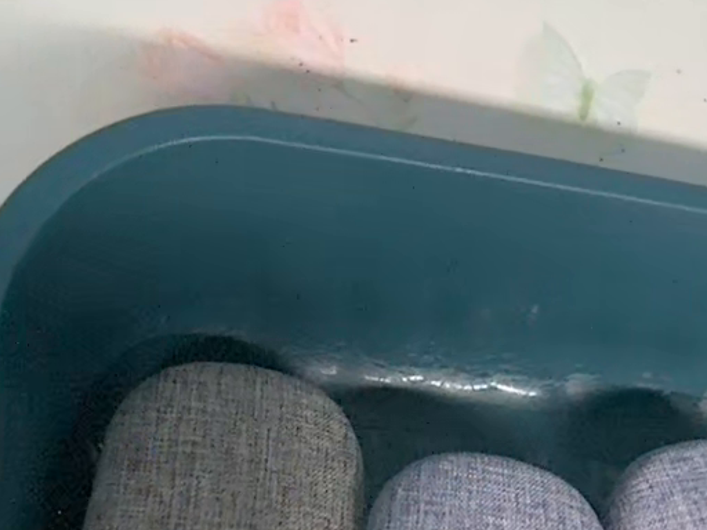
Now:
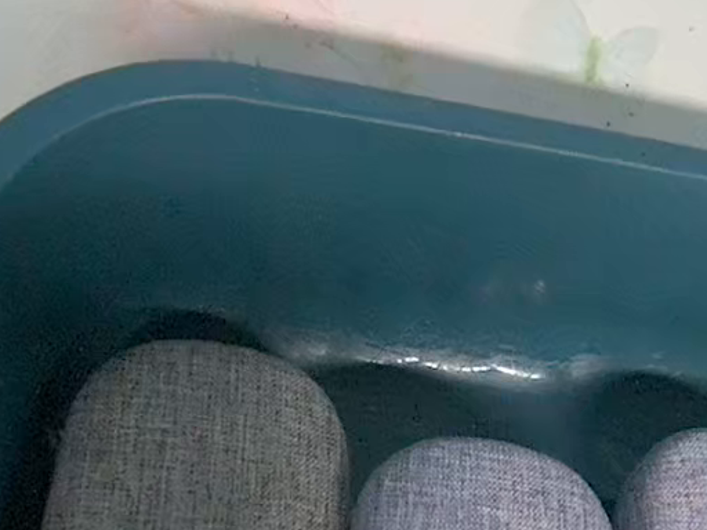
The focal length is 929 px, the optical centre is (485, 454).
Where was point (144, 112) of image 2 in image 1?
[176, 152]
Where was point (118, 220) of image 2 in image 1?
[149, 249]
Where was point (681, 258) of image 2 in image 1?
[667, 284]
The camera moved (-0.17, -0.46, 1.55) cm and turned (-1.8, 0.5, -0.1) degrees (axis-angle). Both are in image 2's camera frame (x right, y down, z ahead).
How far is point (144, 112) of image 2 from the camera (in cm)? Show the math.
Match in image 1: (176, 152)
Lens distortion: small, but non-square pixels can throw off triangulation
Depth ~ 16.1 cm
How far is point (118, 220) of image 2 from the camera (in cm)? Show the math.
Match in image 1: (149, 249)
Lens distortion: small, but non-square pixels can throw off triangulation
Depth ~ 18.1 cm
